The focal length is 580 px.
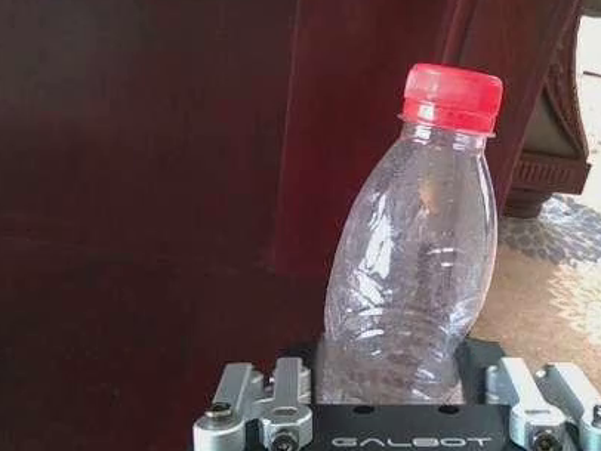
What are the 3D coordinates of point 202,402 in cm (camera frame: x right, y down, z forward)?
(-11.0, 20.2, 67.6)

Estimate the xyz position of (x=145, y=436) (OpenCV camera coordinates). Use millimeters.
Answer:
(-162, 224, 633)

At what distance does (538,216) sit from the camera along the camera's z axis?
127.0 cm

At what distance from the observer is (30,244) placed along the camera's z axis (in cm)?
88.3

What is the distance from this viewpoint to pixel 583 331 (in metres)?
0.95

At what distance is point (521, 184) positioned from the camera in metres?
1.16

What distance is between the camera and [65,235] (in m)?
0.87

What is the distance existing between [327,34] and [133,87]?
25.9 cm

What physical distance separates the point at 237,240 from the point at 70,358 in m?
0.27

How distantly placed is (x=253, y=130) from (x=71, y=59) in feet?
0.79

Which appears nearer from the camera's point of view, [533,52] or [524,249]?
[533,52]

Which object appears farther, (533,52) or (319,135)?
(319,135)

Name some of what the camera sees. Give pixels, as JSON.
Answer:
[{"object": "bottle", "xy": [410, 255]}]

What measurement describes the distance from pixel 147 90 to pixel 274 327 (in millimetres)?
352

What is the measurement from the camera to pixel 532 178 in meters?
1.16

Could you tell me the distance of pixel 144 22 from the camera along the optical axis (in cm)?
72.9

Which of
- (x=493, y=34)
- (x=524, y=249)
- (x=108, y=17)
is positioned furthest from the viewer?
(x=524, y=249)

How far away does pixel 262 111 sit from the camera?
30.35 inches
